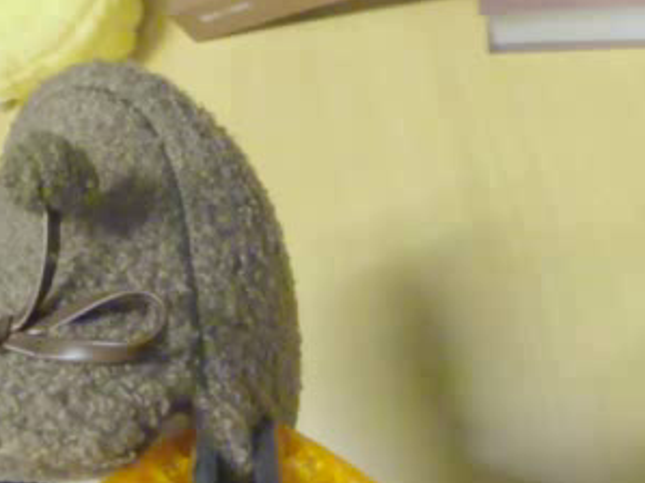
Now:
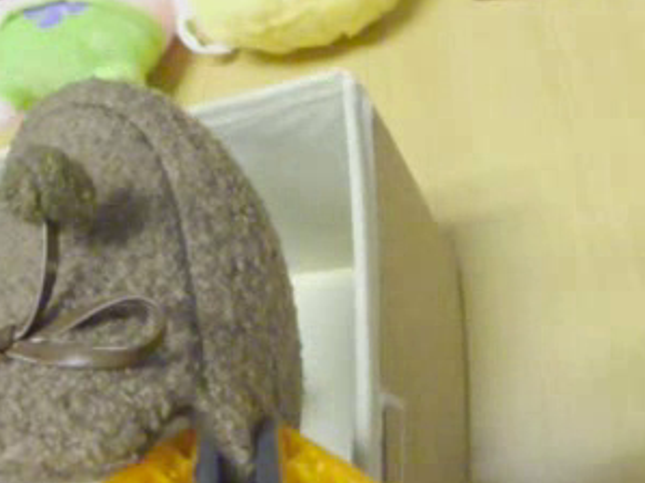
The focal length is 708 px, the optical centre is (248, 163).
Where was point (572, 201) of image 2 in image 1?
hidden
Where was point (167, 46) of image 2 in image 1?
out of view
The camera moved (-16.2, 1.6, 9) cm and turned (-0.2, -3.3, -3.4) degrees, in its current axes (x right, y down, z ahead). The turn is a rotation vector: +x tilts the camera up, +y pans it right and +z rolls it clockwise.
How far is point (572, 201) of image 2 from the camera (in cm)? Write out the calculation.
Same point in image 1: hidden, so can't triangulate
Estimated depth ≈ 36.2 cm
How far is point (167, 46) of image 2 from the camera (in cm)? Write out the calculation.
Same point in image 1: out of view, so can't triangulate
Estimated depth ≈ 55.0 cm
